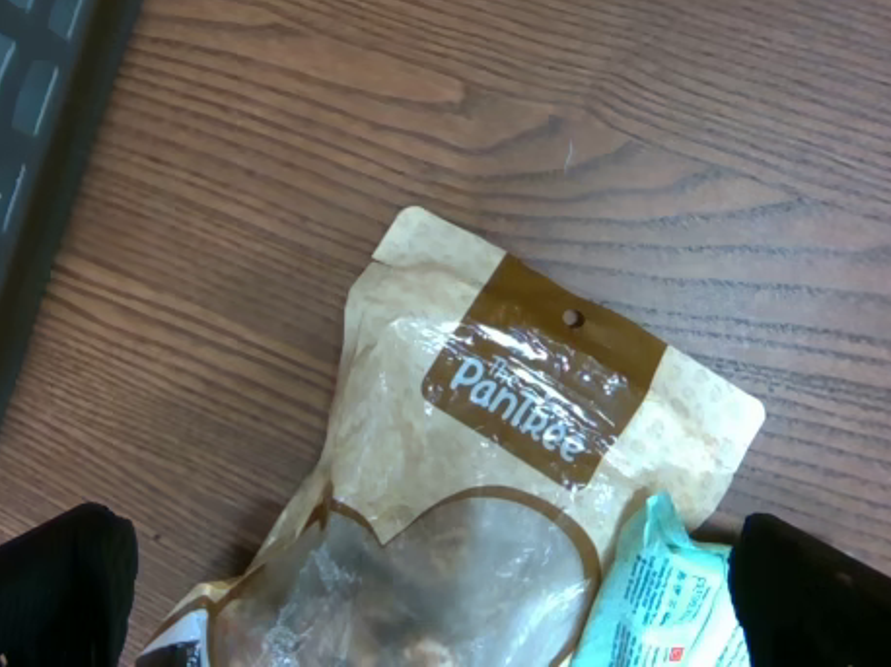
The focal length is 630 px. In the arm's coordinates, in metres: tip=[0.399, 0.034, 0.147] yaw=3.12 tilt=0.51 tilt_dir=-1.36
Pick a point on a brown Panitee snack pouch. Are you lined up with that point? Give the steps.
Brown Panitee snack pouch: at (526, 415)
Going straight down, the gripper lands at: (470, 429)
Error right in the image: about 0.020 m
Error up in the image: about 0.005 m
Image right, in the arm's axes = (cos(yaw), sin(yaw)) = (cos(3.12), sin(3.12)) = (-1.000, 0.022)
Image up, in the arm's axes = (-sin(yaw), cos(yaw)) = (-0.022, -1.000)
Move = error right * image right + error up * image up = 0.020 * (-1.000, 0.022) + 0.005 * (-0.022, -1.000) = (-0.020, -0.005) m
Target = tip + move = (0.399, 0.034) + (-0.020, -0.005) = (0.379, 0.029) m
Length of the move = sqrt((-0.020)^2 + (-0.005)^2) = 0.021 m
Lined up (within 0.02 m)? 0.021 >= 0.02, so no
